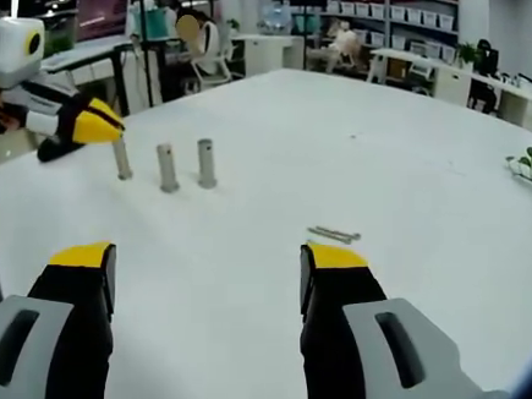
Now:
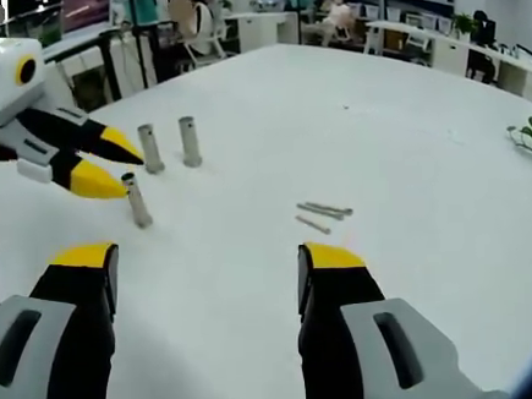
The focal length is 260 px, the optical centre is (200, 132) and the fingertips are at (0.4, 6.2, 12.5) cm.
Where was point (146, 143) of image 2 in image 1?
[163, 162]
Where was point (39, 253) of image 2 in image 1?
[41, 258]
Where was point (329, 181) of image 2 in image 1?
[337, 207]
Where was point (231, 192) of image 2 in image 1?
[244, 214]
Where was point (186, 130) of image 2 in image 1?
[204, 152]
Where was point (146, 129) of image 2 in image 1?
[164, 148]
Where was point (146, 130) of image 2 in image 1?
[164, 149]
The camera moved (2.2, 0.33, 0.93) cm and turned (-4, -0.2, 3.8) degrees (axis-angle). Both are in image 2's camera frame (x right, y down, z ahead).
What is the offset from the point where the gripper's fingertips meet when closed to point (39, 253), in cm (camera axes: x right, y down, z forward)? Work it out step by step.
Match in image 1: (41, 258)
Lens distortion: too large to triangulate
Estimated depth ≈ 22.1 cm
Right of the camera ≈ -17.5 cm
Down from the camera ≈ 13.2 cm
From the fingertips = (right, down, depth) - fingertips = (-17.5, 13.2, 22.1) - (0.4, 6.2, 12.5) = (-17.9, 7.0, 9.6) cm
Would closing now pinch that exact spot? no
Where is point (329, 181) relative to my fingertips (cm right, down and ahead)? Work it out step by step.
Match in image 1: (337, 207)
Lens distortion: too large to triangulate
Estimated depth ≈ 27.6 cm
Right of the camera ≈ 15.3 cm
Down from the camera ≈ 5.8 cm
From the fingertips = (right, down, depth) - fingertips = (15.3, 5.8, 27.6) - (0.4, 6.2, 12.5) = (14.9, -0.4, 15.1) cm
Would closing now pinch that exact spot? no
